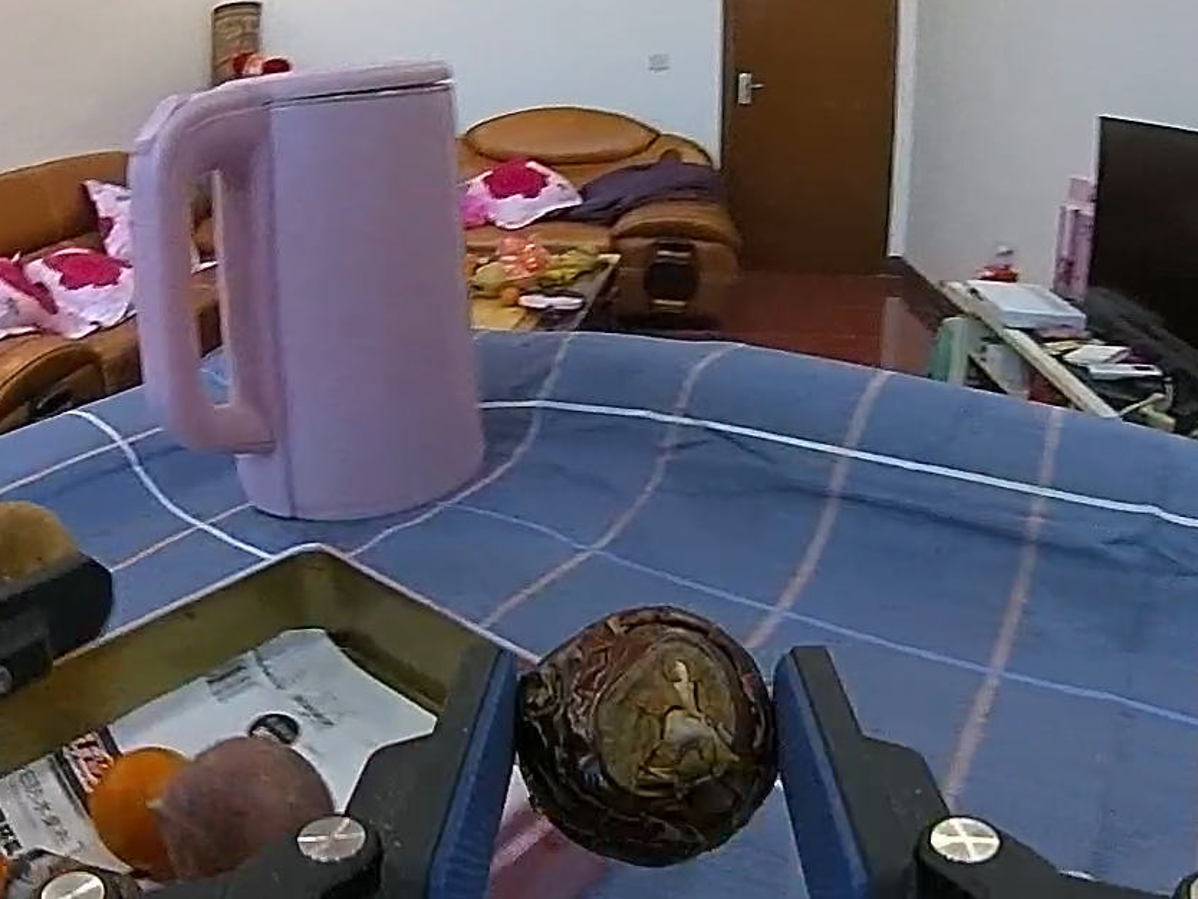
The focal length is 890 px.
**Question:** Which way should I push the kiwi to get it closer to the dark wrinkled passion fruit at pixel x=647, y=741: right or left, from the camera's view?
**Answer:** right

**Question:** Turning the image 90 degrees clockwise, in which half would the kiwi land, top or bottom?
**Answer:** top

